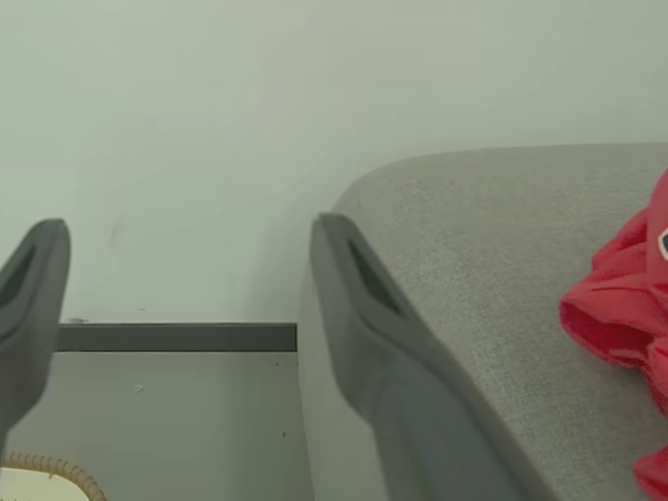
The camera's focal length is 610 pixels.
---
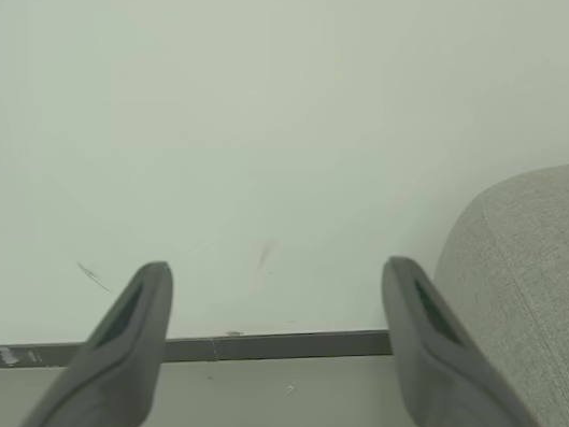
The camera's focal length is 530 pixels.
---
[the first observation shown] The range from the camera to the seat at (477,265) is 15.0 inches.
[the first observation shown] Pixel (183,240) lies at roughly 26.3 inches from the camera.
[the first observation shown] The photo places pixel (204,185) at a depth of 24.8 inches.
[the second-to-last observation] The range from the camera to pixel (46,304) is 3.4 inches.
